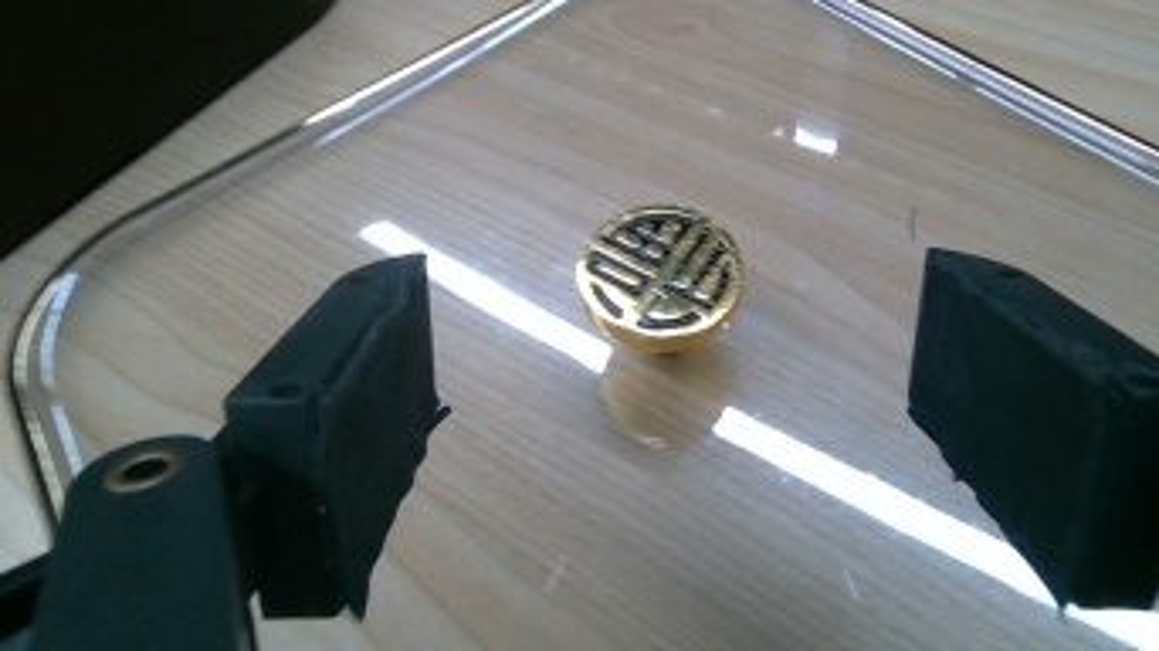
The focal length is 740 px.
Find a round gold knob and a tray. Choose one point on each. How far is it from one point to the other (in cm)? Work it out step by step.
Round gold knob: at (655, 269), depth ~ 15.1 cm
Tray: at (703, 500), depth ~ 14.8 cm
Offset in the image plane ~ 4.7 cm
Depth offset = 15.1 - 14.8 = 0.3 cm
Straight-line distance = sqrt(offset in the image plane**2 + depth offset**2) = sqrt(4.7**2 + 0.3**2) = 4.7 cm
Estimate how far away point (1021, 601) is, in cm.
13.2
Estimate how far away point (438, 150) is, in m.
0.22
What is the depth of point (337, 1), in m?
0.27
